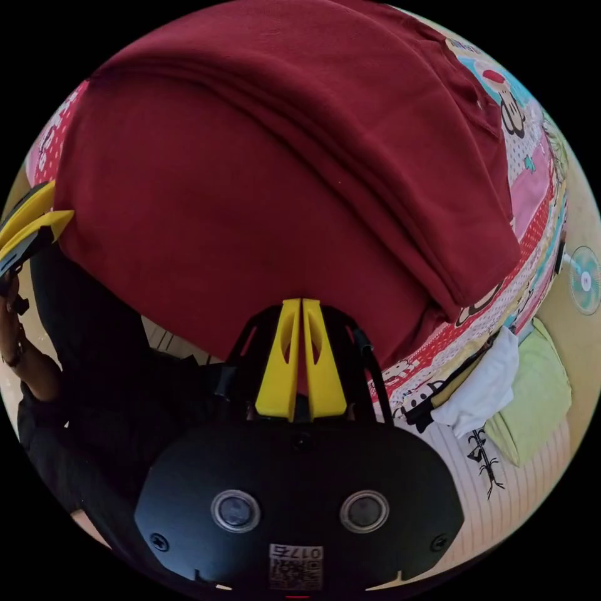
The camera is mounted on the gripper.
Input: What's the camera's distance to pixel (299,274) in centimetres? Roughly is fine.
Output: 14 cm
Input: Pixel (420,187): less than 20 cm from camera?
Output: yep
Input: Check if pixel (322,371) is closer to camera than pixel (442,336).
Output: yep
